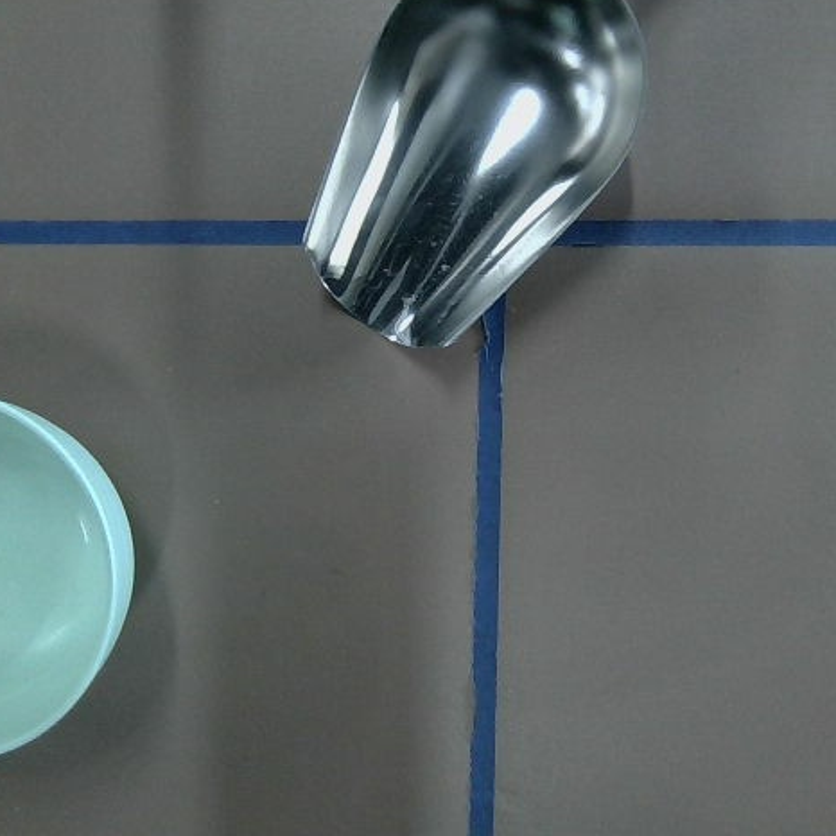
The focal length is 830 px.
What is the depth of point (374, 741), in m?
0.343
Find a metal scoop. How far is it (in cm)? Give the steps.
Pixel: (474, 155)
Edges: (354, 101), (594, 197)
Apparent size = √((594 - 354)² + (197 - 101)²) = 258 px
Real size ≈ 9.4 cm
Depth = focal length × real size / apparent size = 830 × 9.4 / 258 = 30.2 cm
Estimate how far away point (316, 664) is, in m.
0.345
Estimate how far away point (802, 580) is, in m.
0.324
